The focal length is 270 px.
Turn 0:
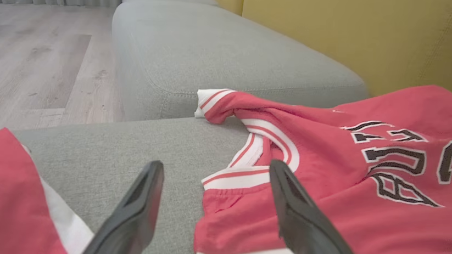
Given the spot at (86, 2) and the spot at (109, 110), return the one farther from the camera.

The spot at (86, 2)

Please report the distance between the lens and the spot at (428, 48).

61.0 cm

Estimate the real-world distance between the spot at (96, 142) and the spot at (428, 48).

70.0 cm

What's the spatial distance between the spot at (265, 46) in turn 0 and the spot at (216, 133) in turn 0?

47.2 cm

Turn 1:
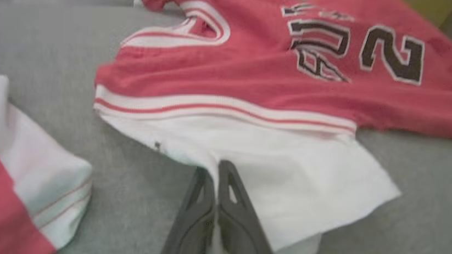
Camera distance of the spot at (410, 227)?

14.7 cm

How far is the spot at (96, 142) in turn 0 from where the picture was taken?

26.6 cm

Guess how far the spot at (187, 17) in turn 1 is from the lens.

29.2 cm

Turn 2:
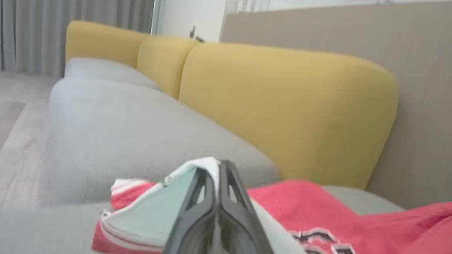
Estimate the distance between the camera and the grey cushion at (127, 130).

69.4 cm

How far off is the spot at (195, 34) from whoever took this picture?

223.6 cm

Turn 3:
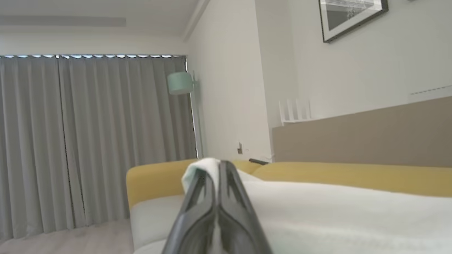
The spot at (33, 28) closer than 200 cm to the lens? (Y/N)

N

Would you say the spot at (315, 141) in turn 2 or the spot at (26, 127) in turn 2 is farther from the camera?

The spot at (26, 127) in turn 2

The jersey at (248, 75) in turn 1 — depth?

19.2 cm

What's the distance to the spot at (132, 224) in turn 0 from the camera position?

7.2 cm

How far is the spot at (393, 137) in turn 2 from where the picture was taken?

87.4 cm

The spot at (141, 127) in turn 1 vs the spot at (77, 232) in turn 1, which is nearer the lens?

The spot at (77, 232) in turn 1

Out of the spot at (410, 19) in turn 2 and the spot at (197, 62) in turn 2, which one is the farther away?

The spot at (197, 62) in turn 2

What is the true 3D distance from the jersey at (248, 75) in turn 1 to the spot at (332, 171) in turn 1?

8.7 cm

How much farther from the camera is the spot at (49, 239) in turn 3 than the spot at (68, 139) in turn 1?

238.3 cm

